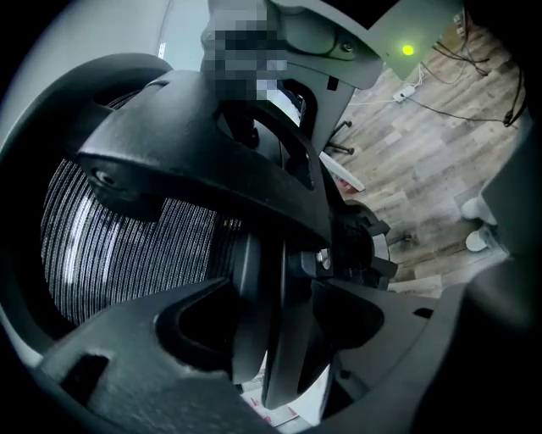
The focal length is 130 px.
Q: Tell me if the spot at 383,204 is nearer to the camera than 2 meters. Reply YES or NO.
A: YES
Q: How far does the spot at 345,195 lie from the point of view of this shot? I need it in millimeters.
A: The spot at 345,195 sits about 1152 millimeters away.
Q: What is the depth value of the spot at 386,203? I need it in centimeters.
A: It's roughly 79.0 centimeters from the lens.
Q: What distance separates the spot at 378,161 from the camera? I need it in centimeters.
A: It's 87.7 centimeters away.
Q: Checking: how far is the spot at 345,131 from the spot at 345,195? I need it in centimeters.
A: Just about 82.5 centimeters.
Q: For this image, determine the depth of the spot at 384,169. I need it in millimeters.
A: The camera is 826 millimeters from the spot at 384,169.
